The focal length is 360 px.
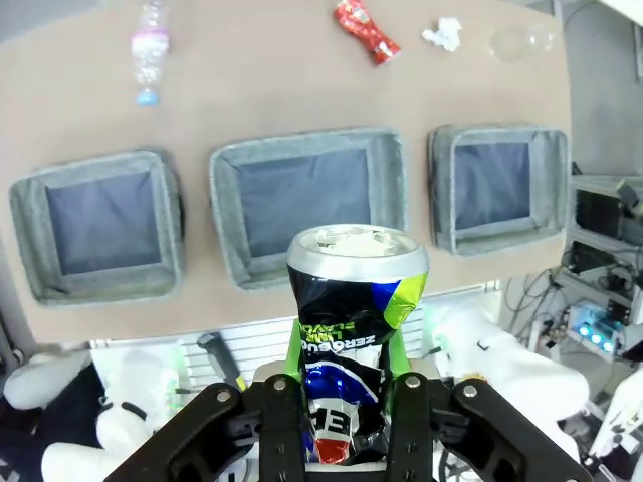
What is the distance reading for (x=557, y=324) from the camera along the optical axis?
6.662 feet

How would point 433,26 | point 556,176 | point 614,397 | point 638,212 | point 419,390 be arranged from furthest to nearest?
point 614,397 > point 556,176 > point 433,26 > point 638,212 > point 419,390

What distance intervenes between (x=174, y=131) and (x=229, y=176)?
0.388 ft

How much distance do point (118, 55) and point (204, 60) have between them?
151 millimetres

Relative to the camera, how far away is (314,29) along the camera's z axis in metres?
0.52

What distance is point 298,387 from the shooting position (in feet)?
0.35

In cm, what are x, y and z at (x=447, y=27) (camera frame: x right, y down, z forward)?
(20.6, -37.1, 51.7)

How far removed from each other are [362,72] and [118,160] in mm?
411

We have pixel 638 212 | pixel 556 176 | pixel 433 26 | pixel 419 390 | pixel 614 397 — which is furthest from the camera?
pixel 614 397

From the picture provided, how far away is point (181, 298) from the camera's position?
600 millimetres

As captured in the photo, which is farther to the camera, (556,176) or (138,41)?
(556,176)

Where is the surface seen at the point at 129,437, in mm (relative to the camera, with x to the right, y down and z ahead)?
(-352, 341, 520)

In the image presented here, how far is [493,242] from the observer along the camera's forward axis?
637mm

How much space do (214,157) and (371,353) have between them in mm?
416

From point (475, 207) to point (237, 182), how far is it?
17.36 inches

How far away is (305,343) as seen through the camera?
0.383 ft

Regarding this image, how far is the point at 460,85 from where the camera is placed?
0.59 meters

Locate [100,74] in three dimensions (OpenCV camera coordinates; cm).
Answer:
(-36.7, -28.0, 46.7)

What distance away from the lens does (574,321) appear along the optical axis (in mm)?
2013

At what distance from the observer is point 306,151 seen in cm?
56.5

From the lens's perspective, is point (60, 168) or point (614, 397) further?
point (614, 397)

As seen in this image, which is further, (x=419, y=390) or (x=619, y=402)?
(x=619, y=402)

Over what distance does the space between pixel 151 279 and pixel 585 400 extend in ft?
2.78
